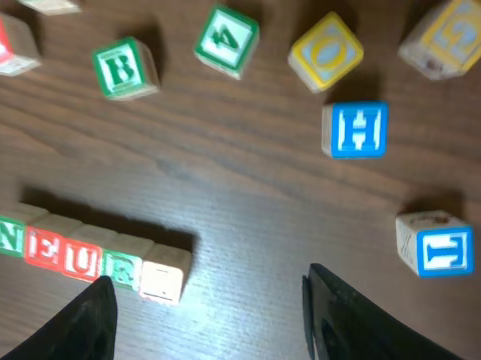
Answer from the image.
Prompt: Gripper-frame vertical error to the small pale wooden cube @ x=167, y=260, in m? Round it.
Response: Down 0.08 m

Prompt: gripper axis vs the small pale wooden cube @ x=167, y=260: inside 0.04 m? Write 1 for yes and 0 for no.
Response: 0

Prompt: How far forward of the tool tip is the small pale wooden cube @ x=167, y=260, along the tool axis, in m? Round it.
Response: 0.12 m

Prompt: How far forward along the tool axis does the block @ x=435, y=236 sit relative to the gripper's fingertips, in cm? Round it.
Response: 9 cm

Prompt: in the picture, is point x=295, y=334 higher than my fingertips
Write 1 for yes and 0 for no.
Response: 0

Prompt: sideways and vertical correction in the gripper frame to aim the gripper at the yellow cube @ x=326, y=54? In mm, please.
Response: Right 69 mm and up 59 mm

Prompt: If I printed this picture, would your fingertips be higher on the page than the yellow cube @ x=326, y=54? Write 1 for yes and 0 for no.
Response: 0

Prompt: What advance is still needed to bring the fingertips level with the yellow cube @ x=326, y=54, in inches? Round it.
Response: 5 in

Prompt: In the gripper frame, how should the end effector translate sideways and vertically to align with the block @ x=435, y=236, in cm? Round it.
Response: Right 14 cm and down 4 cm

